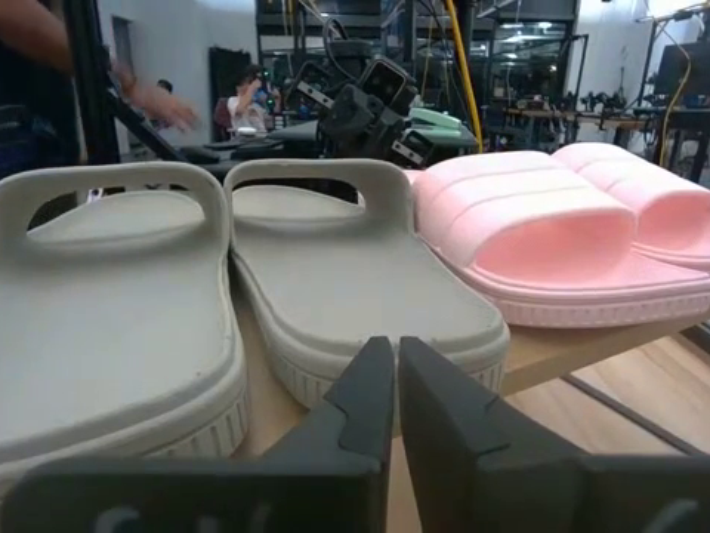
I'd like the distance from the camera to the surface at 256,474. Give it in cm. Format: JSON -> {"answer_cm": 3}
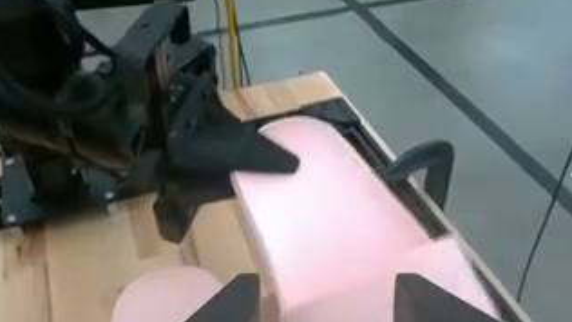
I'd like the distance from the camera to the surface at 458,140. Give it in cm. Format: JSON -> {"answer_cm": 220}
